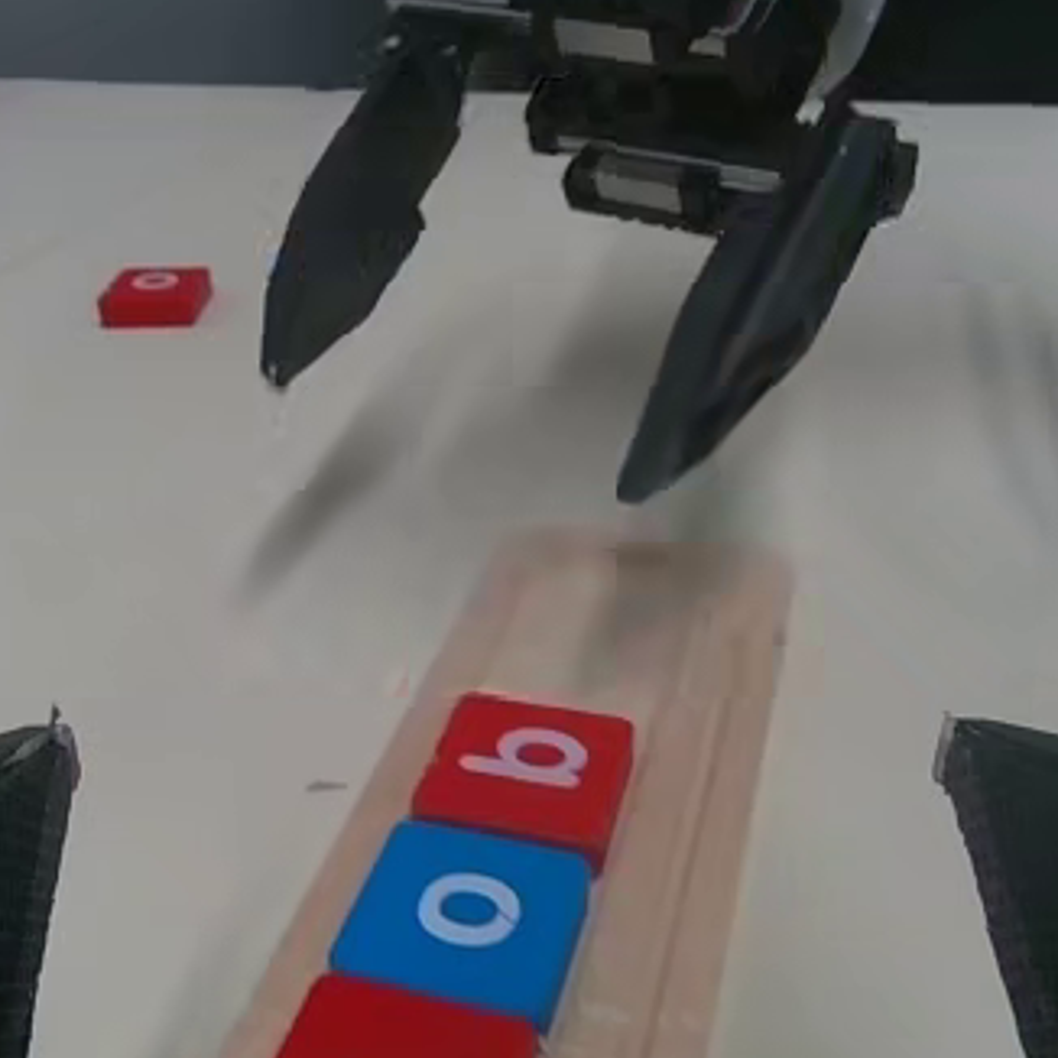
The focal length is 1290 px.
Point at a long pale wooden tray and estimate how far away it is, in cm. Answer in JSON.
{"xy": [657, 637], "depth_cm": 23.3}
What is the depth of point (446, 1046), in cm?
15.4
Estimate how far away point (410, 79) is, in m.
0.26
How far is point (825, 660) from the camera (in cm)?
23.5
